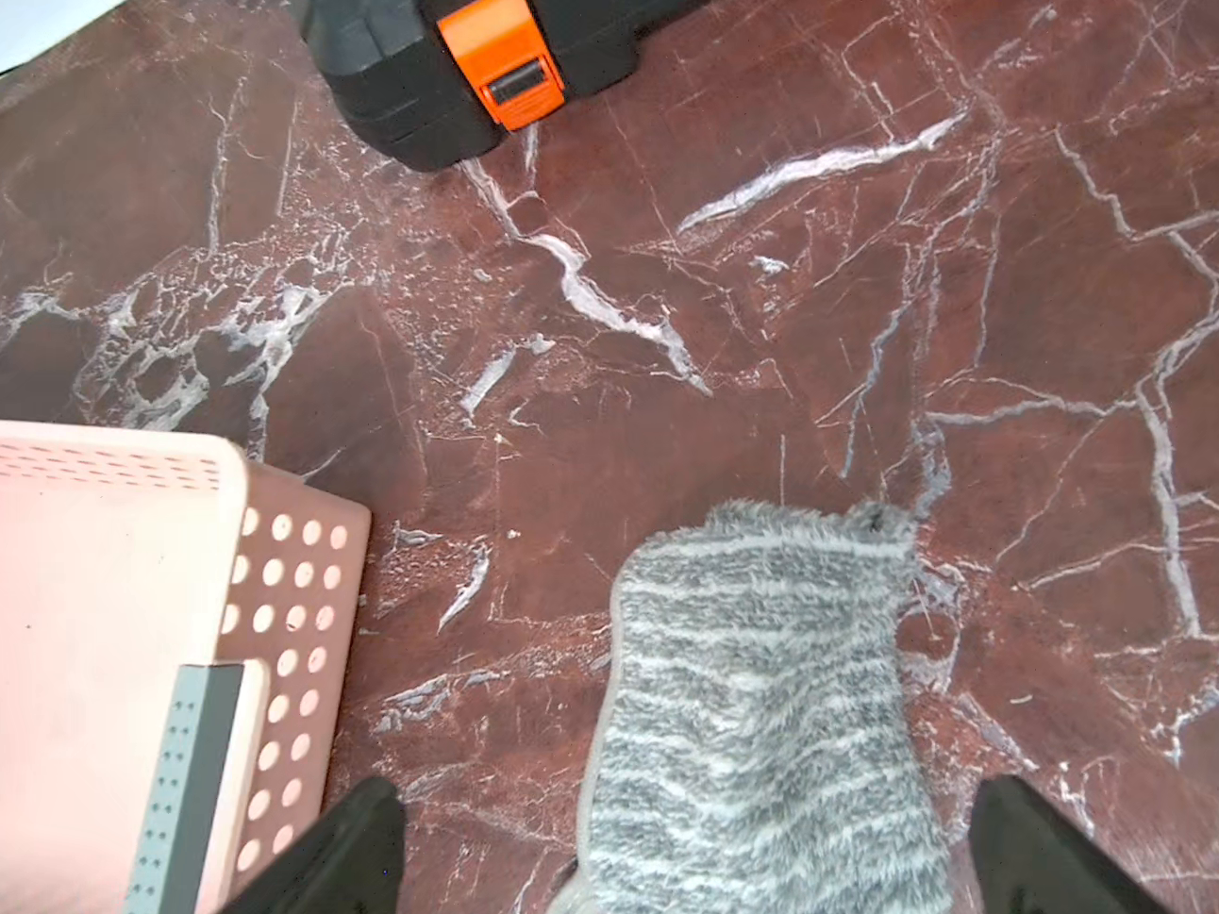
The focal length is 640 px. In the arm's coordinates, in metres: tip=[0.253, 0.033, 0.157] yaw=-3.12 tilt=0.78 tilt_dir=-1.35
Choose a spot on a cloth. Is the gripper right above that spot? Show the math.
Cloth: at (759, 730)
Spot straight below the gripper: (752, 733)
Gap right in the image ~ 0.002 m
Gap up in the image ~ 0.001 m
Image right, in the arm's axes = (cos(yaw), sin(yaw)) = (cos(-3.12), sin(-3.12)) = (-1.000, -0.022)
Image up, in the arm's axes = (-sin(yaw), cos(yaw)) = (0.022, -1.000)
Move = gap right * image right + gap up * image up = 0.002 * (-1.000, -0.022) + 0.001 * (0.022, -1.000) = (-0.002, -0.001) m
Goal = tip + move = (0.253, 0.033) + (-0.002, -0.001) = (0.251, 0.032) m
Length of the move = sqrt((-0.002)**2 + (-0.001)**2) = 0.002 m
Lined up (within 0.02 m)? 0.002 < 0.02, so yes
